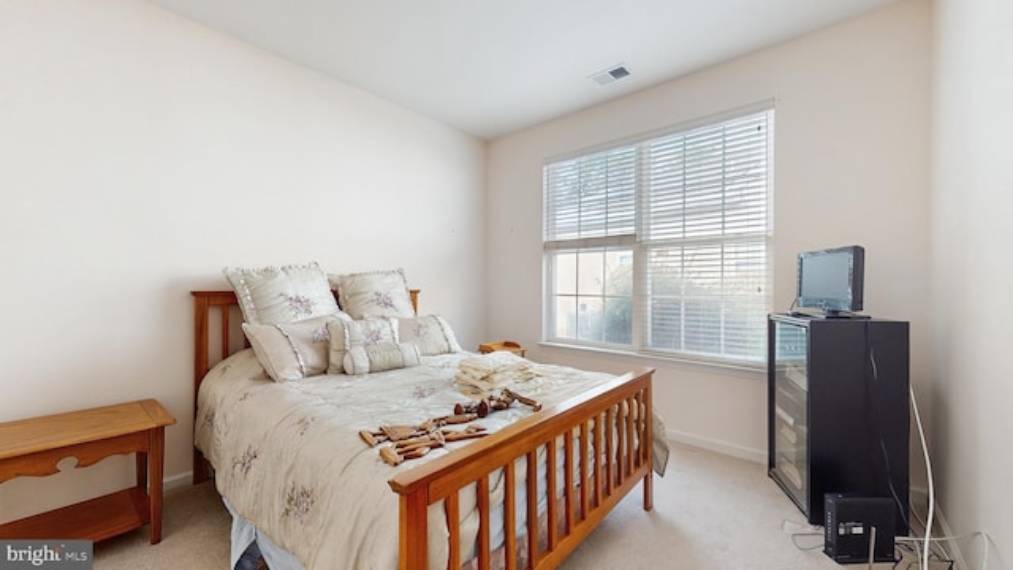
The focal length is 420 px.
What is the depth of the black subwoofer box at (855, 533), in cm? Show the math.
Endpoints: (823, 528), (897, 528)
Actual span ≈ 30.1 cm
Apparent span = 897 - 823 = 74 px
Depth = focal length × actual span / apparent span = 420 × 30.1 / 74 = 170.8 cm
